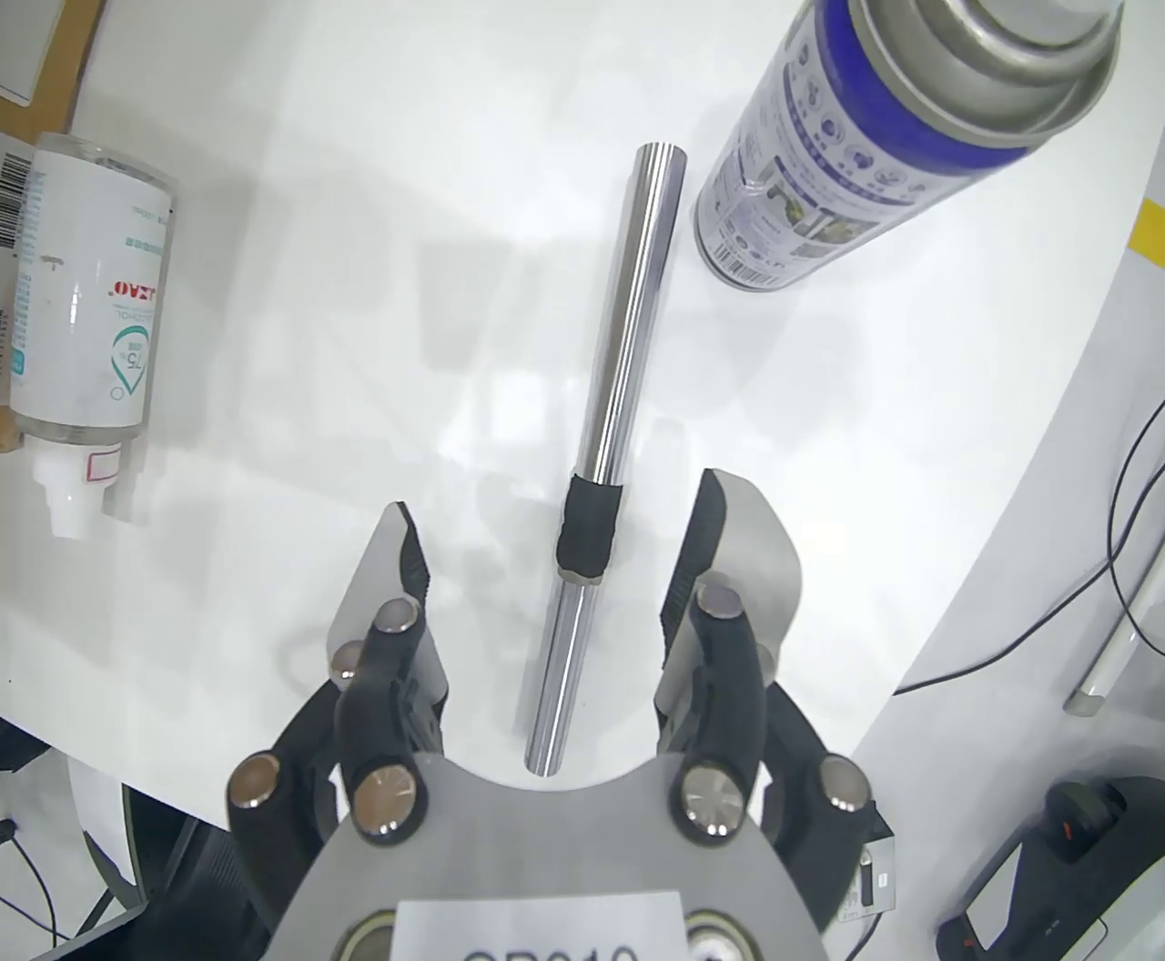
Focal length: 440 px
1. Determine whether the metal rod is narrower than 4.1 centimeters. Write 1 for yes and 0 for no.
1
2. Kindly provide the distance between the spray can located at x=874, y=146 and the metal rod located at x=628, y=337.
8.2 centimeters
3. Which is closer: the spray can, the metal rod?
The spray can
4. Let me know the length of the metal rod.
22.9 centimeters
